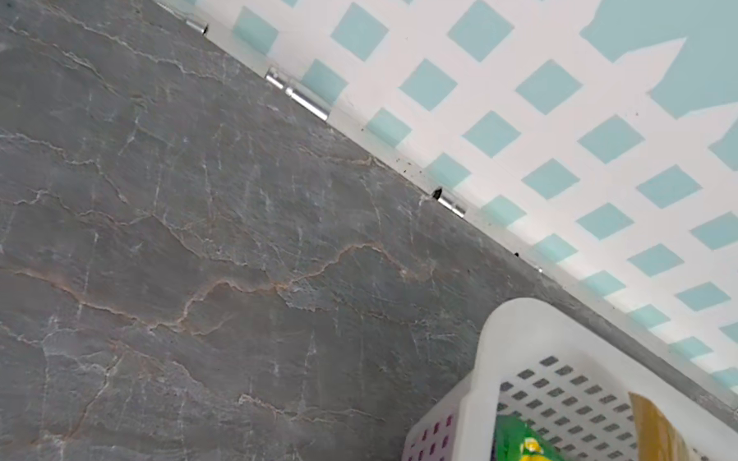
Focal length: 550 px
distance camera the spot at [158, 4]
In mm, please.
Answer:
Approximately 353 mm.
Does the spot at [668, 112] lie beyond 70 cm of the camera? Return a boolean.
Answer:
False
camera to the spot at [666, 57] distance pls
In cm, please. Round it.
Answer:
Approximately 37 cm.
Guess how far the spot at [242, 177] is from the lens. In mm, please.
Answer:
Approximately 334 mm.
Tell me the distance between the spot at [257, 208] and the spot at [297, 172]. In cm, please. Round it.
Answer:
Approximately 4 cm.
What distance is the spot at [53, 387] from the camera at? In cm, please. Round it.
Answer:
Approximately 23 cm.
